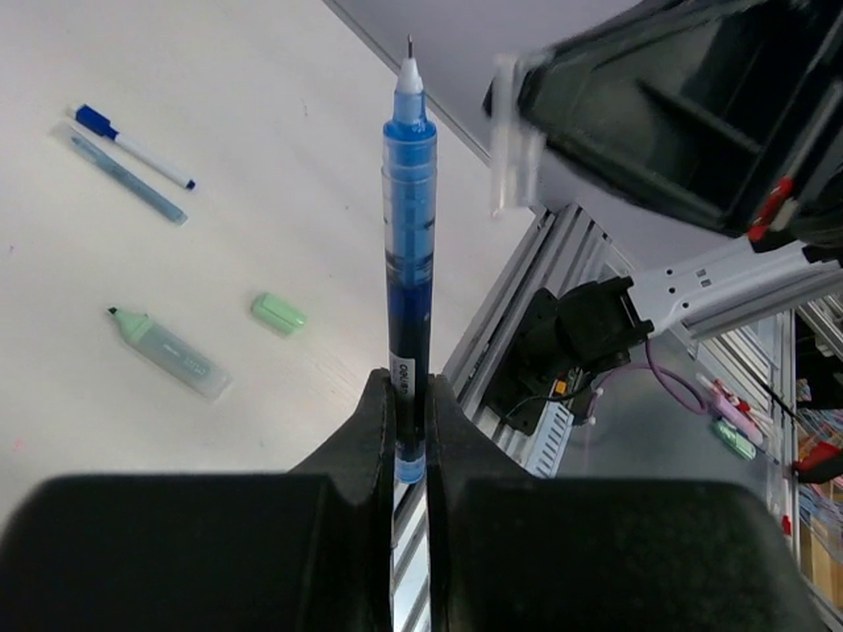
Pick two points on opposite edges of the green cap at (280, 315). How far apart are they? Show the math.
Real size: about 4.5 cm
Endpoints: (256, 300), (300, 328)
Size in the image = sqrt((300 - 256)^2 + (328 - 300)^2) = 52 px
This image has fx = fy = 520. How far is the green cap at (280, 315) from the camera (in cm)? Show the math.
Depth = focal length * real size / size in the image = 520 * 4.5 / 52 = 45.0 cm
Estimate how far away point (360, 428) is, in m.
0.107
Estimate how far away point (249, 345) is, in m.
0.433
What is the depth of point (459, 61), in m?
0.735
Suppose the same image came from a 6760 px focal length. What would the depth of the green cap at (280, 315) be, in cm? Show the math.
Depth = focal length * real size / size in the image = 6760 * 4.5 / 52 = 585.0 cm
